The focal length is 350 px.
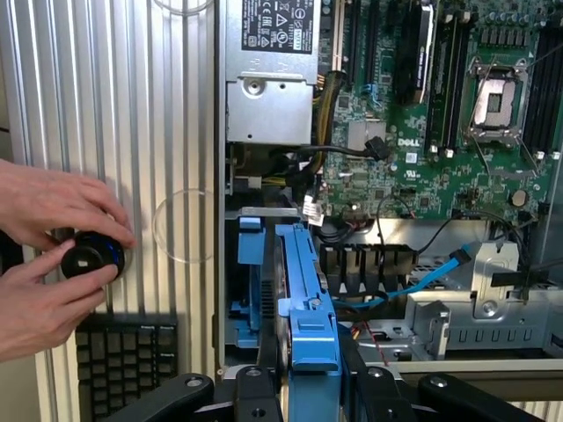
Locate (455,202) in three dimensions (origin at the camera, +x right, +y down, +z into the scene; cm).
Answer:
(21.8, -1.6, 43.1)

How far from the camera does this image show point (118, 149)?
1.358 ft

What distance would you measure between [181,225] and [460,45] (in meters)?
0.389

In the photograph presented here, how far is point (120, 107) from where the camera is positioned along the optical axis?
0.405 metres

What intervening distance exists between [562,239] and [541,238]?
0.024 meters

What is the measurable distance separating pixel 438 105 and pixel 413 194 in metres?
0.107

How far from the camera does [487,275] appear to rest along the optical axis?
1.192ft

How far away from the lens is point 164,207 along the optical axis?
430 mm

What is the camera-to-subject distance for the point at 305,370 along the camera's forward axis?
0.110m

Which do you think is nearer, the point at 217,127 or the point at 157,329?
the point at 217,127

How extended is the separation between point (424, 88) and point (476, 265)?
189 mm

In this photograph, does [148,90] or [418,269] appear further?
[418,269]

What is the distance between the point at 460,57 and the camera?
1.274ft

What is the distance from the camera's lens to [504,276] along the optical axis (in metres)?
0.348

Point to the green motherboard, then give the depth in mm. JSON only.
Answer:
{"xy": [440, 177], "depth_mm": 423}

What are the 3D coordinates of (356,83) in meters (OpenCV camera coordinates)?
(0.087, -0.151, 0.394)

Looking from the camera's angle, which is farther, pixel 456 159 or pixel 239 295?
pixel 456 159

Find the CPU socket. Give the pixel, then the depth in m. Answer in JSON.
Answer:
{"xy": [493, 100], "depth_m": 0.408}

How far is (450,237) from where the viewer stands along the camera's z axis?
45.1cm
